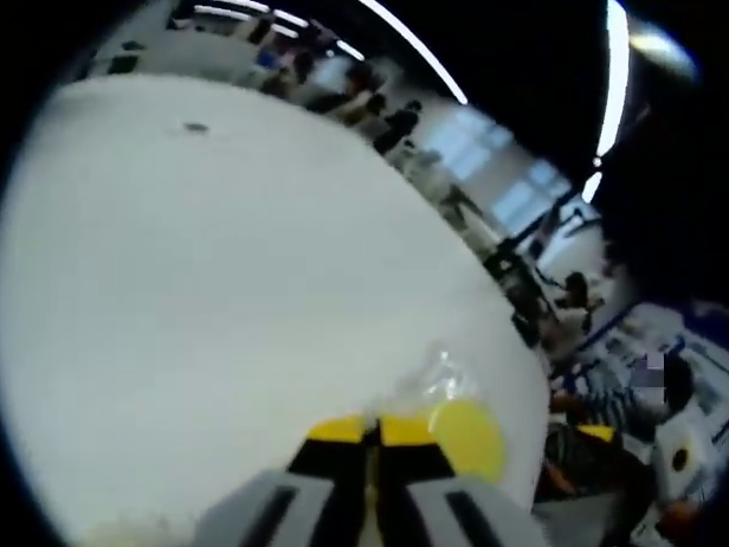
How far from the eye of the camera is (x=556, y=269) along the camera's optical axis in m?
3.09

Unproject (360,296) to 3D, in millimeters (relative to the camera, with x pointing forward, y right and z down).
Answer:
(211, -4, 20)

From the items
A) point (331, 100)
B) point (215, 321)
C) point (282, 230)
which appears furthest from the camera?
point (331, 100)

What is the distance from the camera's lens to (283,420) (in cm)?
10.3

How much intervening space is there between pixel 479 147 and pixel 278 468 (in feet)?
16.21

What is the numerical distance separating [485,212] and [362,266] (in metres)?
4.29

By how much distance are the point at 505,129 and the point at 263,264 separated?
5.00 meters

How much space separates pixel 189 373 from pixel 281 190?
214mm

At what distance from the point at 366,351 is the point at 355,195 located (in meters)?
0.27

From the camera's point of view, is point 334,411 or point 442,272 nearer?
point 334,411

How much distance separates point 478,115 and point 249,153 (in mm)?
5110

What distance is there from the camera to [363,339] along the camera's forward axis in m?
0.18

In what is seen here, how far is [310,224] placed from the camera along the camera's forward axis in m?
0.24

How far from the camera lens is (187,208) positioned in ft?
0.50

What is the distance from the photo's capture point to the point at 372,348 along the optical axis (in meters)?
0.18

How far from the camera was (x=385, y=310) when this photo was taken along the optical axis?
0.714ft

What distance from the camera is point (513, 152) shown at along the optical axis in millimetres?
3442

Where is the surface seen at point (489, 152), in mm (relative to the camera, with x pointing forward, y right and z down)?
(3707, 2207, -2271)

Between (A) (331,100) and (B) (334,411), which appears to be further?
(A) (331,100)

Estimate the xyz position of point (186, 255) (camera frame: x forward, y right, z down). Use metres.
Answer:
(0.129, -0.114, -0.015)

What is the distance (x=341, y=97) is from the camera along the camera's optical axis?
1.59m

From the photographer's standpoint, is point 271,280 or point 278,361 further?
point 271,280

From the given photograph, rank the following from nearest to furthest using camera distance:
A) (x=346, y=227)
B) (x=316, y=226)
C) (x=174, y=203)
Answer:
(x=174, y=203) → (x=316, y=226) → (x=346, y=227)
